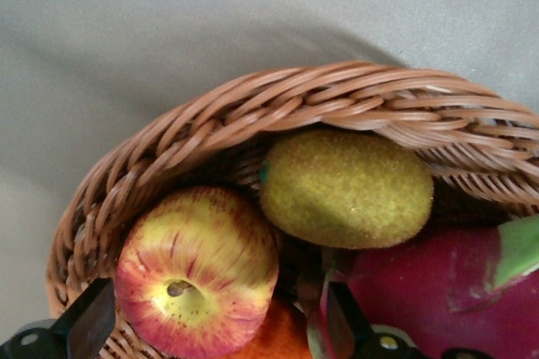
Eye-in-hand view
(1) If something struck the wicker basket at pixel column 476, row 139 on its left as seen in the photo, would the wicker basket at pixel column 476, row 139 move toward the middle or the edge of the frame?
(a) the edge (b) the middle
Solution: a
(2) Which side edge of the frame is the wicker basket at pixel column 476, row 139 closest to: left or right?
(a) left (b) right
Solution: b
